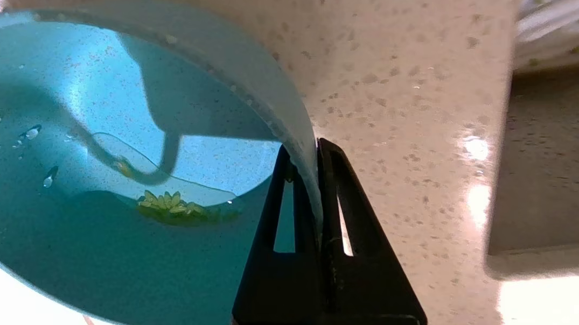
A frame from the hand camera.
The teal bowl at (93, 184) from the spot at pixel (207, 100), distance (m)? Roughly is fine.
It's about 0.08 metres.
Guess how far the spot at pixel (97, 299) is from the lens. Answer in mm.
About 155 millimetres.
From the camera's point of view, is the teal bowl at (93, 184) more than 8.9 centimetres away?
Yes.
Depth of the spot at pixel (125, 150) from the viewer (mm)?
173 millimetres from the camera.
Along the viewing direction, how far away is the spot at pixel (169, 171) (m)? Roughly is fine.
Estimated at 0.18 metres.
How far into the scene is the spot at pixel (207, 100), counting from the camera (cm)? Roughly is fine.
16 centimetres from the camera.
